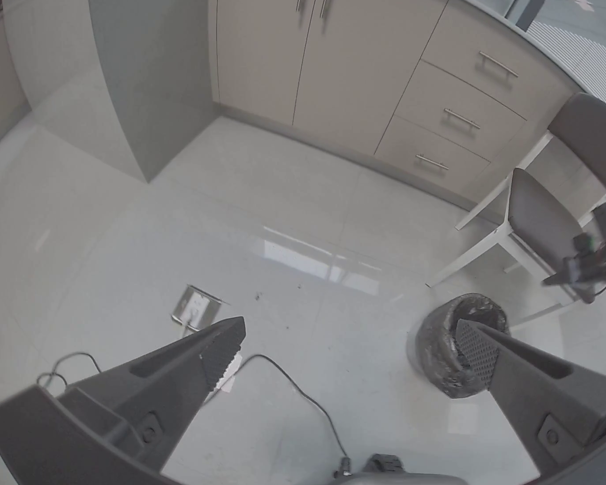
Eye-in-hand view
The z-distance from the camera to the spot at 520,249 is 426 millimetres.
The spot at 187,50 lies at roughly 630 millimetres from the camera.
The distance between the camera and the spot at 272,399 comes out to 575 millimetres.
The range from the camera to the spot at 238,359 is 624 millimetres.
